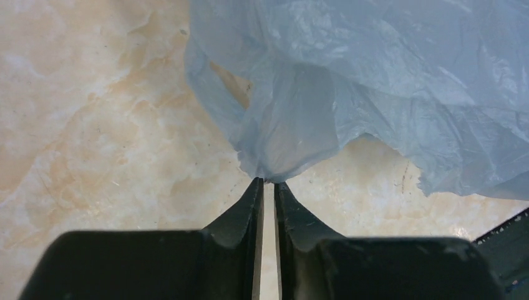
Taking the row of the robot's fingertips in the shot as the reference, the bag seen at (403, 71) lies above it.
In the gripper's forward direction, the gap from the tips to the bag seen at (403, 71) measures 6.3 centimeters.
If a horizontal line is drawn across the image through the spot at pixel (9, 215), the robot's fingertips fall above it.
